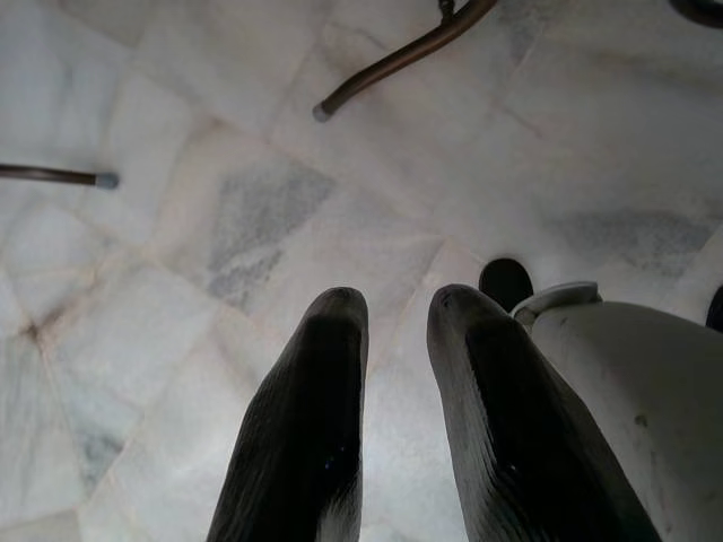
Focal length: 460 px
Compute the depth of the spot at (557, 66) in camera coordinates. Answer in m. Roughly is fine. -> About 0.63 meters from the camera.
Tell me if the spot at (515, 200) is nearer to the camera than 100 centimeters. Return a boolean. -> True
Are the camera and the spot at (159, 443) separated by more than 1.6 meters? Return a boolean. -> False
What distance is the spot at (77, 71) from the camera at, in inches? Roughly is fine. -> Approximately 34 inches.
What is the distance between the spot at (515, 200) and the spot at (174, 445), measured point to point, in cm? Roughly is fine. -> Just about 67 centimeters.
